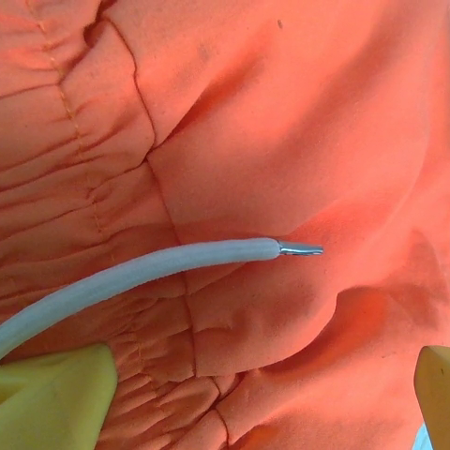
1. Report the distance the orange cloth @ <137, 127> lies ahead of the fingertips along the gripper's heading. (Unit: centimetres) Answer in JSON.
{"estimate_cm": 2.1}
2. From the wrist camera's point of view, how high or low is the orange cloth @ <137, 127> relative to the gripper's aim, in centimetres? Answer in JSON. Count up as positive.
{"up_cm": 5.5}
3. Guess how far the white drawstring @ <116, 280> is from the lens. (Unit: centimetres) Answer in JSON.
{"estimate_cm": 8.1}
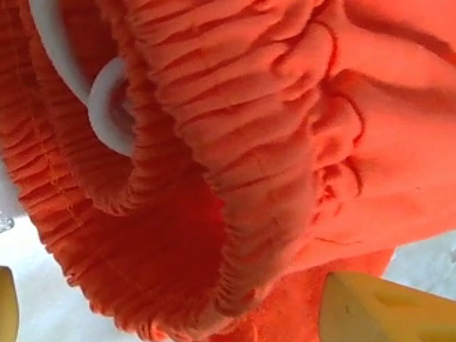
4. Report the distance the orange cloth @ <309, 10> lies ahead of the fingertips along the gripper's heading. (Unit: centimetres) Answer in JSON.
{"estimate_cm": 3.0}
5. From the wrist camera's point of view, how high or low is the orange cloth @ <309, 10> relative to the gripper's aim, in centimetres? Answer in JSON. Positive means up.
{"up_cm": 4.2}
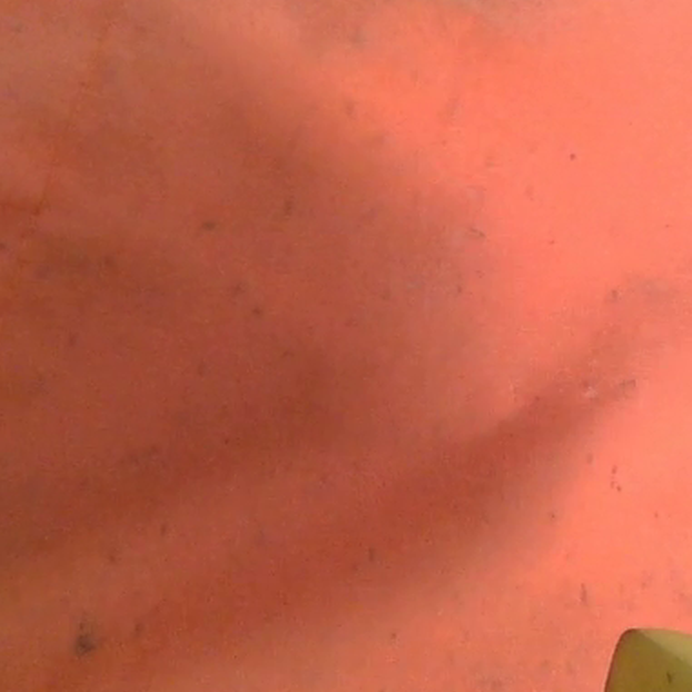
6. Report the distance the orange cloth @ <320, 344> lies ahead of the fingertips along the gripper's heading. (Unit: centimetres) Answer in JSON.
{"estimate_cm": 3.6}
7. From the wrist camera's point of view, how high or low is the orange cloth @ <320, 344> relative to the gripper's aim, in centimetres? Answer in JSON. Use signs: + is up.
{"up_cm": 3.1}
